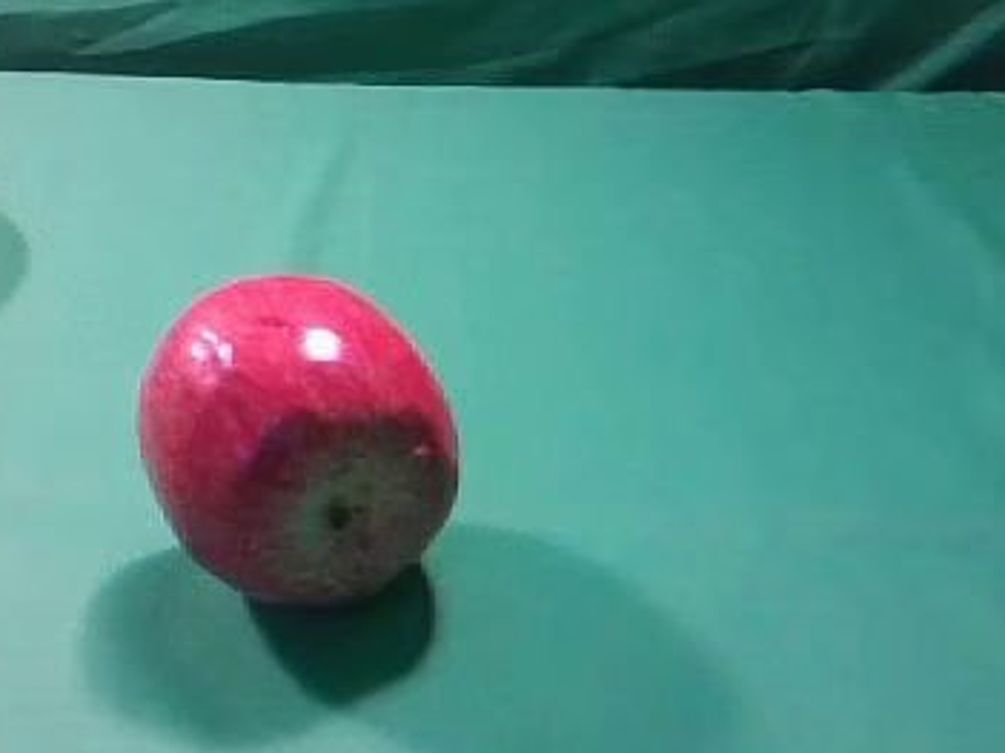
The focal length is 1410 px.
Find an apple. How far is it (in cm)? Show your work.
Position in the image: (296, 422)
Edge pixels: (221, 287), (374, 592)
Span in the image = sqrt((374 - 221)^2 + (592 - 287)^2) = 341 px
True span ≈ 8.3 cm
Depth = focal length * true span / span in the image = 1410 * 8.3 / 341 = 34.3 cm
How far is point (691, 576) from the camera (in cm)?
38.2
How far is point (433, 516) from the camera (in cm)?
33.8
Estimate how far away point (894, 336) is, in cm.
48.5
